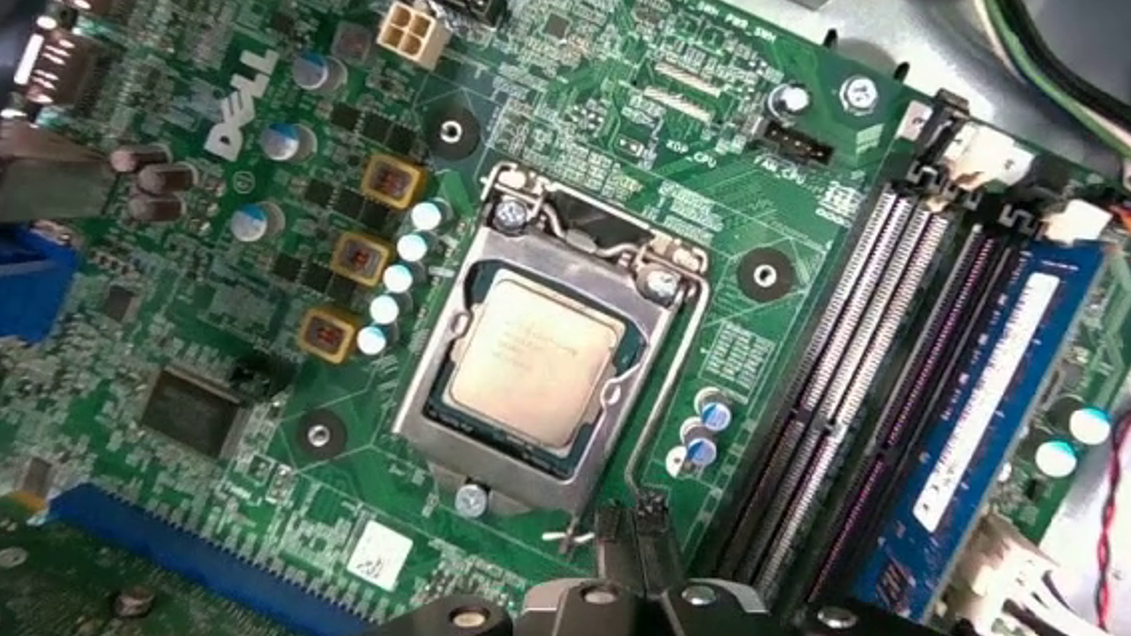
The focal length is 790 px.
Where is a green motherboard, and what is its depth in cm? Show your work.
Location: (204, 383)
Opposite edges: (43, 118), (769, 420)
Span in pixels = sqrt((769 - 43)^2 + (420 - 118)^2) = 786 px
Physical span: about 17.7 cm
Distance from the camera = focal length * physical span / span in pixels = 790 * 17.7 / 786 = 17.8 cm
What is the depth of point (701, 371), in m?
0.174
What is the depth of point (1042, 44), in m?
0.158
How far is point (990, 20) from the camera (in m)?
0.158
